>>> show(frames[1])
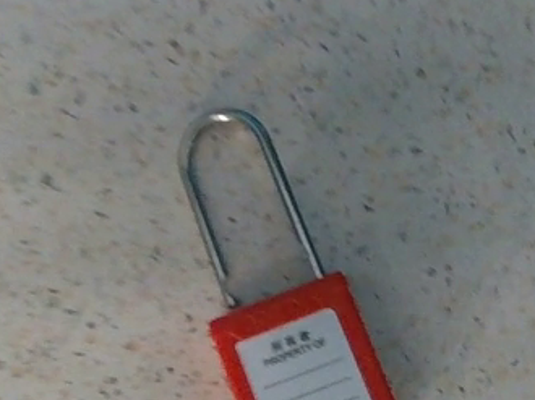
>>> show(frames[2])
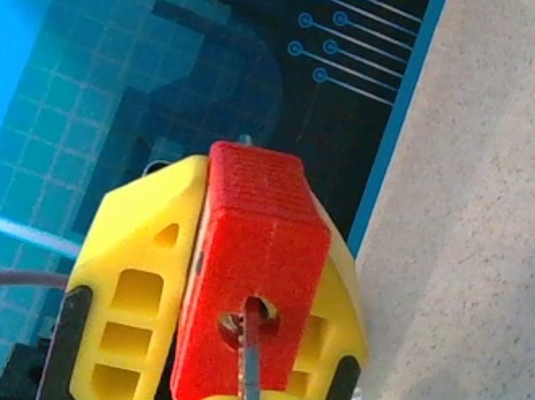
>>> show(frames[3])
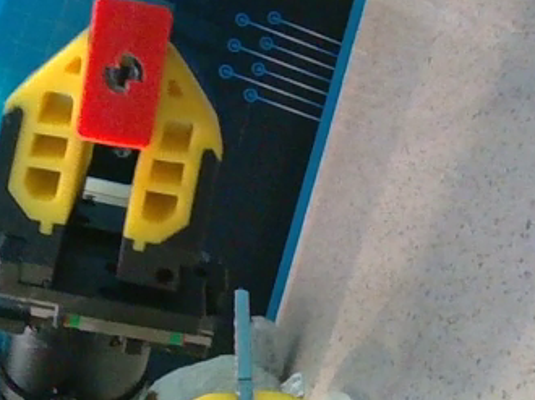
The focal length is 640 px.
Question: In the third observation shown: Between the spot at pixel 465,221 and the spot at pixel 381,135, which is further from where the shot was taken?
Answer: The spot at pixel 381,135

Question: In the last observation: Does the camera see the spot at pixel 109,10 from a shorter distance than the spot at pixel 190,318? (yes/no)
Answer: Yes

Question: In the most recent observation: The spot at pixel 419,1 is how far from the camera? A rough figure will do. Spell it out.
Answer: Sixty centimetres

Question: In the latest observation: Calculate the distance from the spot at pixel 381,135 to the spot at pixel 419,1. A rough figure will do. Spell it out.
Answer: Fourteen centimetres

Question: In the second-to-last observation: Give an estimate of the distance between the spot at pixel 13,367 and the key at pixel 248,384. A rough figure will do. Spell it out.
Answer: Eleven centimetres

